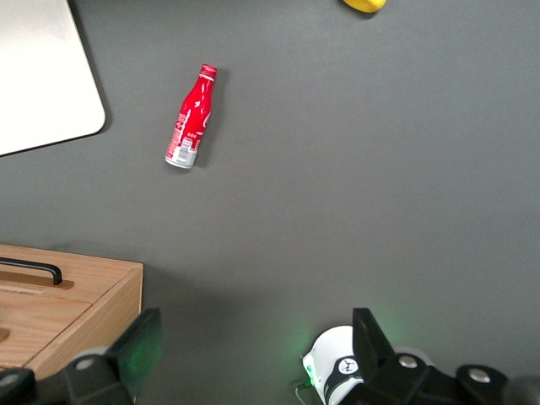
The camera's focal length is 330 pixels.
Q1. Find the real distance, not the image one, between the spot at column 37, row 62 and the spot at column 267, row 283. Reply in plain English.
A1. The 3D distance between the spot at column 37, row 62 and the spot at column 267, row 283 comes to 60.7 centimetres.

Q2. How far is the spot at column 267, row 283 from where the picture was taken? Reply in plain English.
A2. In this image, the depth of the spot at column 267, row 283 is roughly 68.7 centimetres.

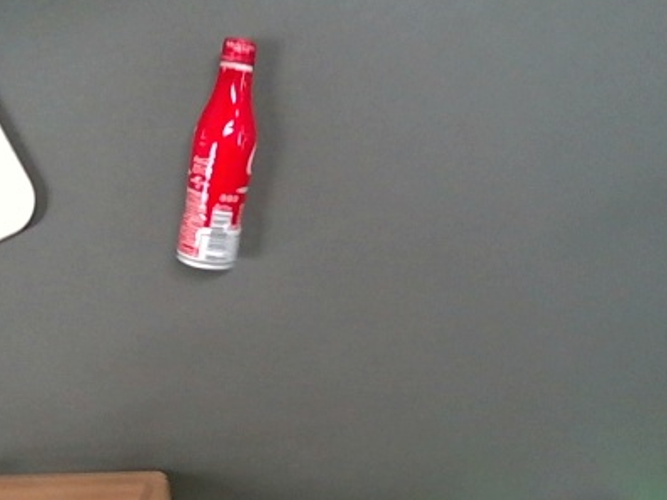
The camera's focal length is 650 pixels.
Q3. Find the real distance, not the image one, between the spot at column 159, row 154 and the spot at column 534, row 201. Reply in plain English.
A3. The 3D distance between the spot at column 159, row 154 and the spot at column 534, row 201 comes to 33.0 centimetres.

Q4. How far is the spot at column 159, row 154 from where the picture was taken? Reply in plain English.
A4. In this image, the depth of the spot at column 159, row 154 is roughly 55.4 centimetres.

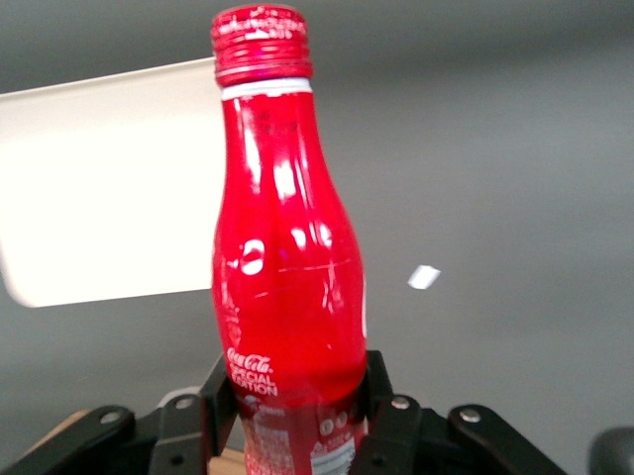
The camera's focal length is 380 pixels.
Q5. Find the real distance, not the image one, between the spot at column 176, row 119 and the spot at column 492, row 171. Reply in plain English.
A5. The 3D distance between the spot at column 176, row 119 and the spot at column 492, row 171 comes to 37.6 centimetres.

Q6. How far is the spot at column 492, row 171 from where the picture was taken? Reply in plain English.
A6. In this image, the depth of the spot at column 492, row 171 is roughly 43.6 centimetres.

